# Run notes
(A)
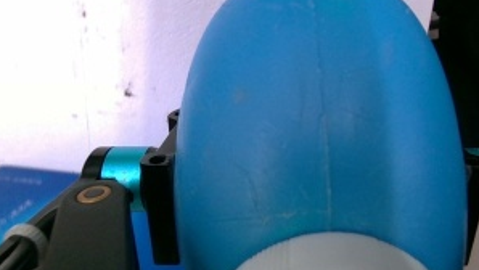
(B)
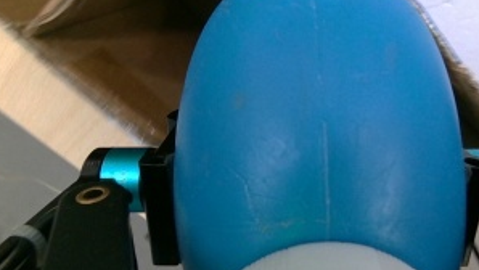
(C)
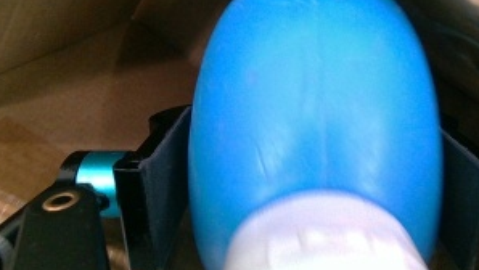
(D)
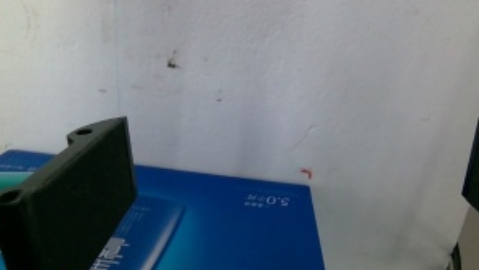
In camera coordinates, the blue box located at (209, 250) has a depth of 8.2 in.
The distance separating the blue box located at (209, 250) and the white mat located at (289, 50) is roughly 5.7 in.
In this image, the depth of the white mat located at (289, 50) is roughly 9.8 in.
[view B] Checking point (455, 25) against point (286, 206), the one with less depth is point (286, 206).
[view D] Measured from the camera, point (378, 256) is 12.3 in away.
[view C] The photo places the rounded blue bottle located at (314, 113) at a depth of 2.6 in.
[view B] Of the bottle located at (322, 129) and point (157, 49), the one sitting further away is point (157, 49).
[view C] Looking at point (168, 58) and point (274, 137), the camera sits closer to point (274, 137).
